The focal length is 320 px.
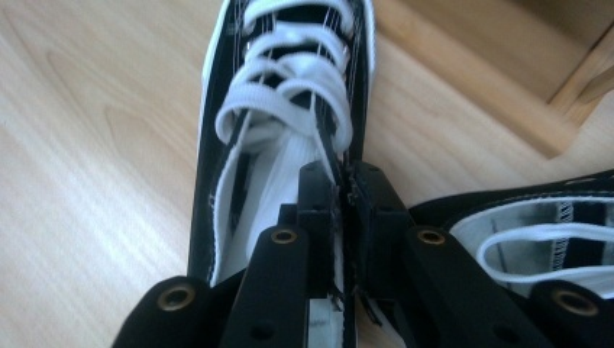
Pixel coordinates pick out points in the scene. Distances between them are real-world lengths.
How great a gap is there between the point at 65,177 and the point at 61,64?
76mm

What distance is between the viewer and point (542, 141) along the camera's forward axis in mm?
178

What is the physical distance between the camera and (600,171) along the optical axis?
0.575 ft

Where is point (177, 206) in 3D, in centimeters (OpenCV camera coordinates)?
(-6.9, 1.8, 16.8)

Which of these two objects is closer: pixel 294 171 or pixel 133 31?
pixel 294 171

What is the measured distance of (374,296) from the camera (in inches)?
3.17

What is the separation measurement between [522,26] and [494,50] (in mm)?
29

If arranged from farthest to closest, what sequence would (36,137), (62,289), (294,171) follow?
(36,137) > (62,289) > (294,171)

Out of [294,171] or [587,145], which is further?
[587,145]

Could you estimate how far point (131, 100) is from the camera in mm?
187

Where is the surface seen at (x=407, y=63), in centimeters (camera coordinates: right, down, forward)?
(6.3, -6.9, 19.6)

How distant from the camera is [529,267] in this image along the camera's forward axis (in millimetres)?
142

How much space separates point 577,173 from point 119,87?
27.0 centimetres

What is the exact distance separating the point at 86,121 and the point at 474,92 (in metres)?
0.23

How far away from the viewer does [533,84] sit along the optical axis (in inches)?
7.27

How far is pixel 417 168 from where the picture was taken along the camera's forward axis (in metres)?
0.18

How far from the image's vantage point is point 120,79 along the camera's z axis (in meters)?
0.19
